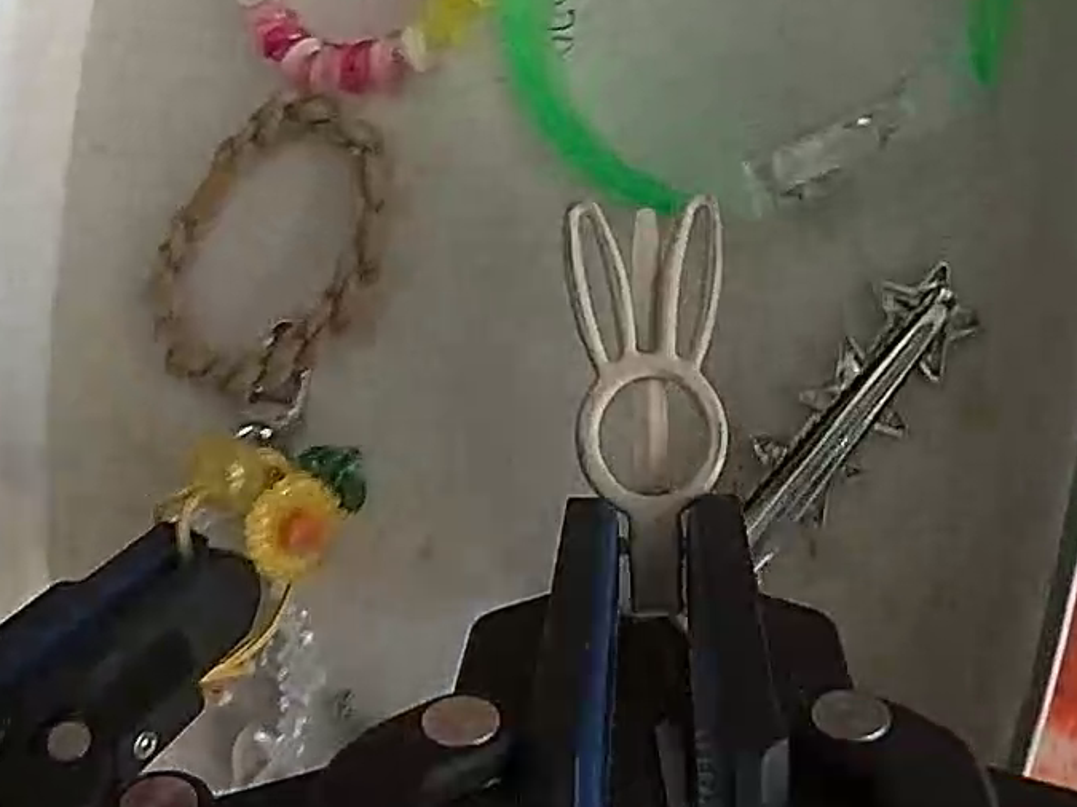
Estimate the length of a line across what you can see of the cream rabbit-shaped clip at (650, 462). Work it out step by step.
Actual span ≈ 5.3 cm
Edge pixels: (642, 210), (655, 609)
Apparent span = √((655 − 642)² + (609 − 210)²) = 399 px
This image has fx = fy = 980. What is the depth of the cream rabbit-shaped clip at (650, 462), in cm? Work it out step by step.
Distance from the camera = focal length × actual span ÷ apparent span = 980 × 5.3 ÷ 399 = 13.0 cm
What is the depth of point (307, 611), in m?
0.17
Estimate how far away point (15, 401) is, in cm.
18.6
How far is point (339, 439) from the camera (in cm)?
16.5
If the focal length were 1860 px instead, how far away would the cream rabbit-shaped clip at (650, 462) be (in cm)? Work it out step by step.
Distance from the camera = focal length × actual span ÷ apparent span = 1860 × 5.3 ÷ 399 = 24.7 cm
